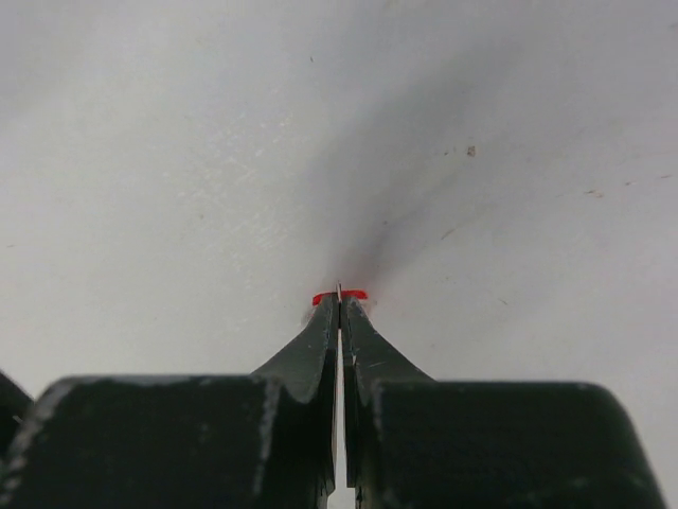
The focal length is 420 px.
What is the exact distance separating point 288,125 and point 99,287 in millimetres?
117

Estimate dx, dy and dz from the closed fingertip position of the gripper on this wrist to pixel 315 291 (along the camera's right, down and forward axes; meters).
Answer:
(-0.012, -0.001, 0.046)

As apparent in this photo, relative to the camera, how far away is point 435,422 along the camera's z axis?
0.106 ft

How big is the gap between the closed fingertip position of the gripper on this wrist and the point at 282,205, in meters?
0.06

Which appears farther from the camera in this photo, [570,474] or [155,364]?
[155,364]

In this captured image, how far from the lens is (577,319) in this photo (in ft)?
0.67

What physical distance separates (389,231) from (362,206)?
0.055ft

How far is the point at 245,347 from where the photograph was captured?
205 millimetres

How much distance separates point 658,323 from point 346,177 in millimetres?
176

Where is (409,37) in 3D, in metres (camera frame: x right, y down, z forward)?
(0.026, -0.085, 0.160)

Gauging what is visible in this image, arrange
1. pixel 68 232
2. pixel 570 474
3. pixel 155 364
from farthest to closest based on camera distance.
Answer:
pixel 155 364, pixel 68 232, pixel 570 474

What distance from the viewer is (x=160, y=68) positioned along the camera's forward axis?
0.530ft

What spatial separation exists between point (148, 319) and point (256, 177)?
8.9 centimetres

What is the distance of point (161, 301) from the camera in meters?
0.20

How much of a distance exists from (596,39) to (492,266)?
0.332 feet

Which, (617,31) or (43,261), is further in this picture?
(43,261)

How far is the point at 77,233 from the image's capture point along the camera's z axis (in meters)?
0.18

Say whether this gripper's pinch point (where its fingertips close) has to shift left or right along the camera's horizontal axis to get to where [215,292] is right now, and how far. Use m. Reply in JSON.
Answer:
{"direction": "left", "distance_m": 0.059}

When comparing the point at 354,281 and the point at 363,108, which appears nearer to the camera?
the point at 363,108

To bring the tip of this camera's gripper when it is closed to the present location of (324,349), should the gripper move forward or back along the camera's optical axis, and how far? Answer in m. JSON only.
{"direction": "back", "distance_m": 0.055}

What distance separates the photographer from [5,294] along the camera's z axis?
0.639 feet

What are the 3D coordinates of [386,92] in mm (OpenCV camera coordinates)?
(17, -66, 166)

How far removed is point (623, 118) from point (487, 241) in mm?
75

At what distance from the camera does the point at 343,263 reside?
7.50 inches

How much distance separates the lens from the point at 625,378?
22.0 cm

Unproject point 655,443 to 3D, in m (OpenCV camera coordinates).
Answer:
(0.181, 0.108, 0.238)

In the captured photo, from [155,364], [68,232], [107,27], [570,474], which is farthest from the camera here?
[155,364]
